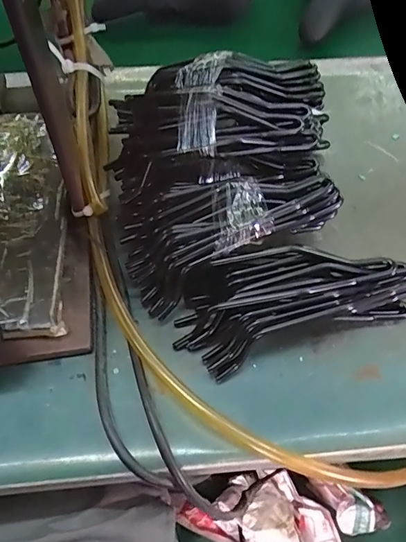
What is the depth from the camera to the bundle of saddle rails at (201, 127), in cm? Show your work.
Opposite edges: (110, 130), (324, 106)
Physical size across the line of sight ≈ 22.6 cm
Size in pixels = √((324 - 110)² + (130 - 106)²) = 215 px
Focal length ≈ 430 px
Distance from the camera = focal length · physical size / size in pixels = 430 · 22.6 / 215 = 45.2 cm
